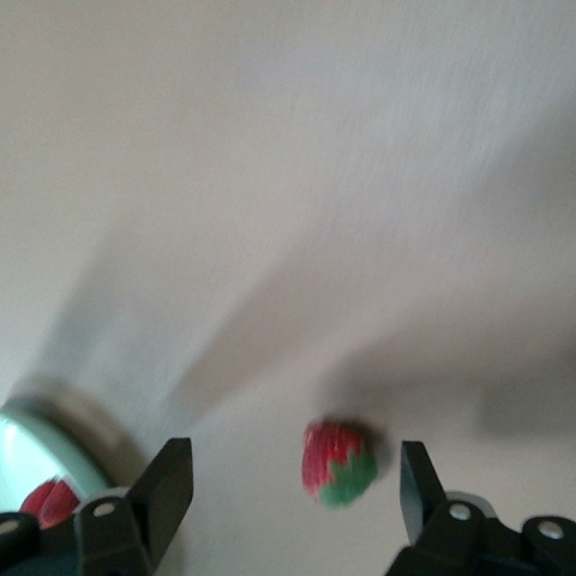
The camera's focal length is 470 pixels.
How far does the TCP still need to travel forward to reach the level of the pale mint plate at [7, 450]?

It's 7.9 in.

In this picture, the pale mint plate is left of the gripper or right?

Pretty sure it's left.

